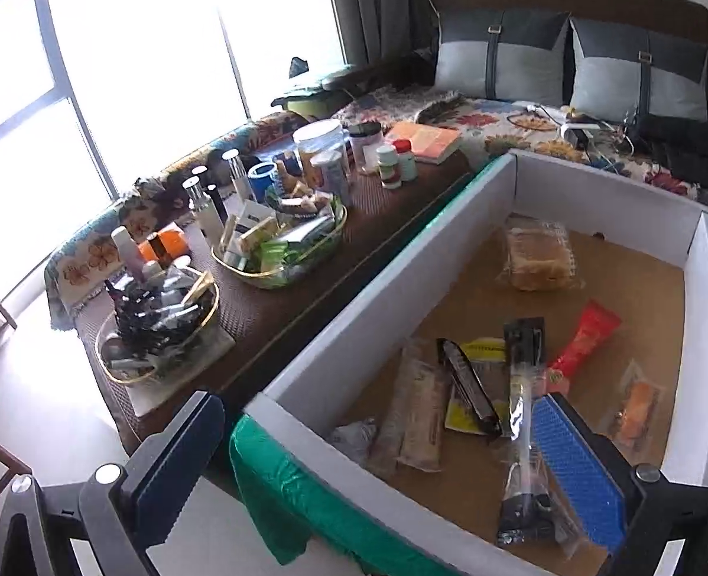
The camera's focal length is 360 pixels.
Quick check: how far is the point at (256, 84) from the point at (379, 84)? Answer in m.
Just about 1.612 m.
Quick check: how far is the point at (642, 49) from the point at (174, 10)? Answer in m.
Just about 2.822 m.
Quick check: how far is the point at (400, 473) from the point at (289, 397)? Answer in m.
Just about 0.114 m.
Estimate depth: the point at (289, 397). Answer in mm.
Around 256 mm.
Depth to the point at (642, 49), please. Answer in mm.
Roughly 750 mm.
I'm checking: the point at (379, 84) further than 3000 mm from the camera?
no
